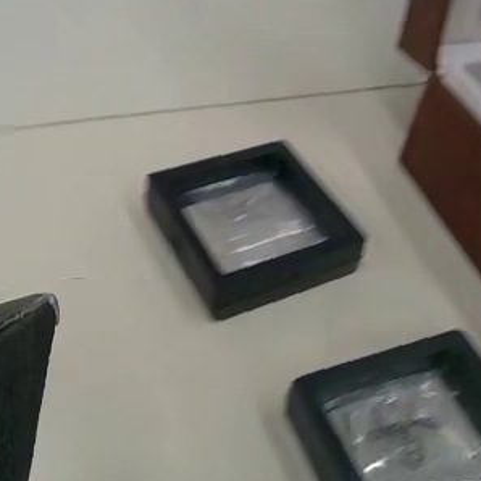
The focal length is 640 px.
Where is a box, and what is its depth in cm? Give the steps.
Position in the image: (259, 236)
Edges: (174, 251), (326, 196)
Span in pixels = sqrt((326 - 174)^2 + (251 - 196)^2) = 162 px
True span ≈ 6.6 cm
Distance = focal length * true span / span in pixels = 640 * 6.6 / 162 = 26.1 cm
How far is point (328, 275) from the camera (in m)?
0.257
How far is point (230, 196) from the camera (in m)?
0.275
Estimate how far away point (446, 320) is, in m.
0.251
